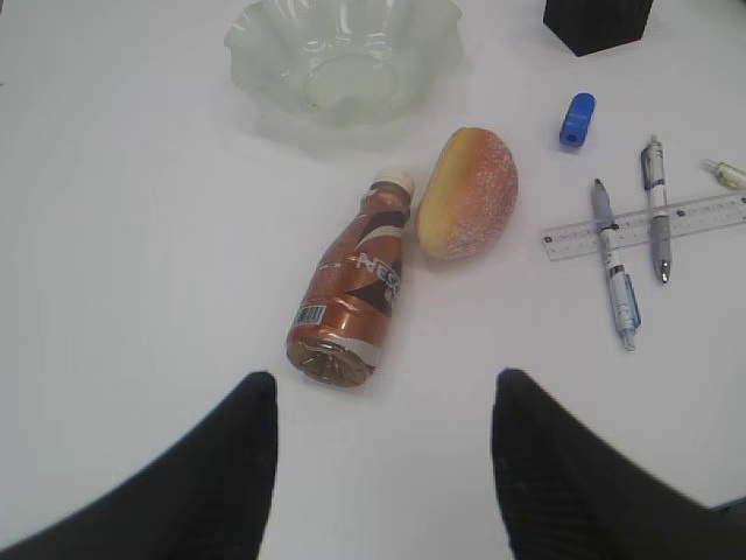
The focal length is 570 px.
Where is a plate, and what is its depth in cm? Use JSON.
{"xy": [345, 51], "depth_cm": 59.2}
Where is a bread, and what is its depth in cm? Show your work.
Location: (469, 195)
Edges: (444, 262), (495, 134)
Span in the image = √((495 − 444)² + (262 − 134)²) = 138 px
Real span ≈ 10.1 cm
Distance from the camera = focal length × real span / span in the image = 570 × 10.1 / 138 = 41.7 cm
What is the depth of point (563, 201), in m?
0.452
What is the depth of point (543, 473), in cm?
8.9
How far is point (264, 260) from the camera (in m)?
0.438
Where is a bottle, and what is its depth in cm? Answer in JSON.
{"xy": [357, 285], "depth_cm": 35.0}
